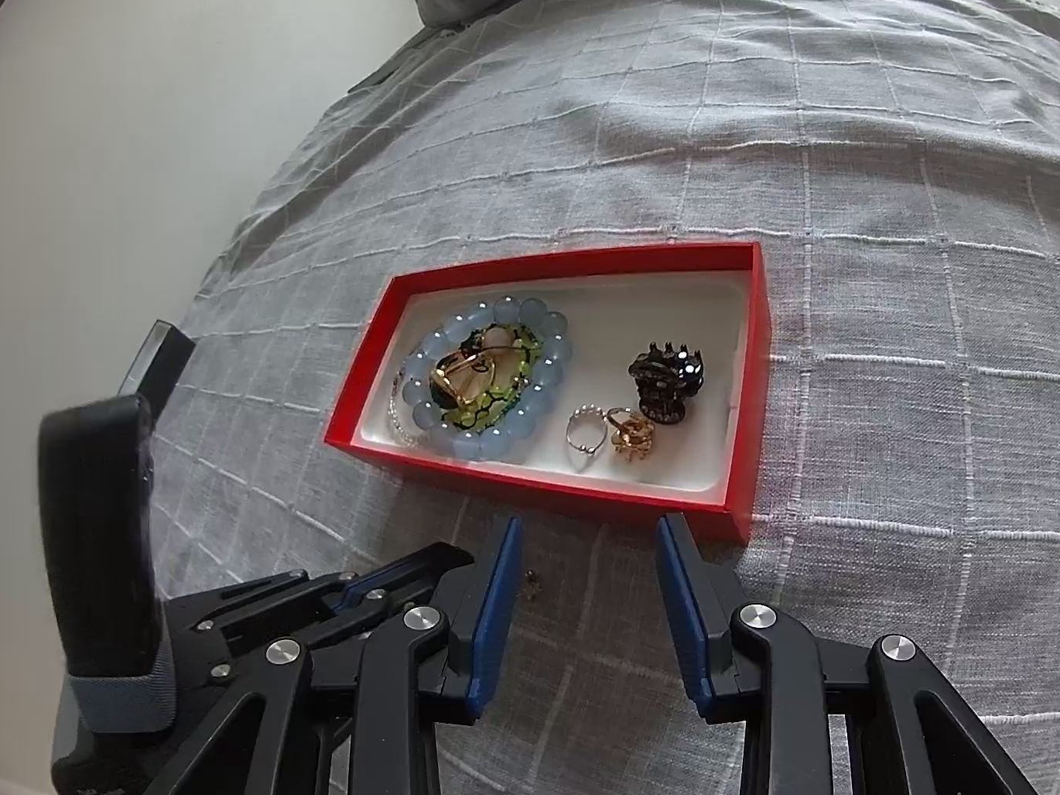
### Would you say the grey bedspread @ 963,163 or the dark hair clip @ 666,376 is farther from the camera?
grey bedspread

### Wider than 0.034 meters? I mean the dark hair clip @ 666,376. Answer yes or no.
No

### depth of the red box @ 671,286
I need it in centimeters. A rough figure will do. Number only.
17

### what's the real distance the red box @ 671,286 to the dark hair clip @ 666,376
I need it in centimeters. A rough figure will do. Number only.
4

